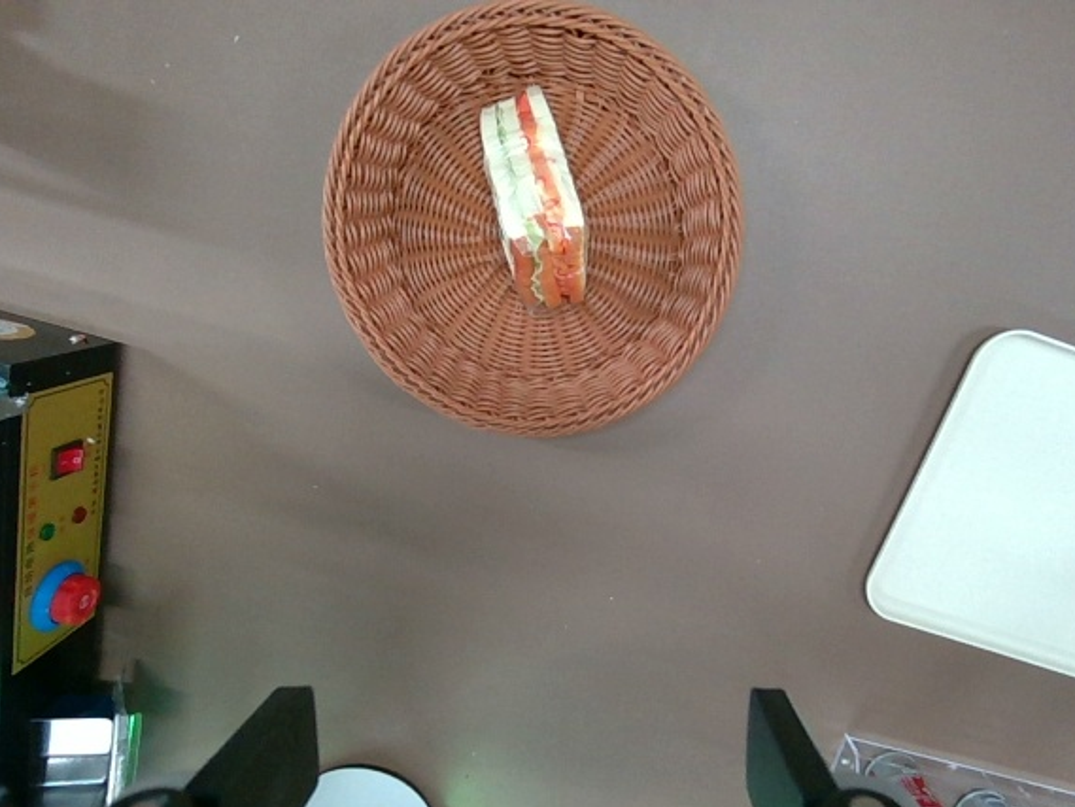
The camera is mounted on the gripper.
estimated width of the sandwich at (535, 199) ... 2.0 inches
distant one of the sandwich at (535, 199), the reddish-brown wicker basket at (401, 322) ... The reddish-brown wicker basket
the sandwich at (535, 199) overall length ... 5.7 inches
the reddish-brown wicker basket at (401, 322) to the yellow-and-black control box at (50, 513) straight line ... 11.9 inches
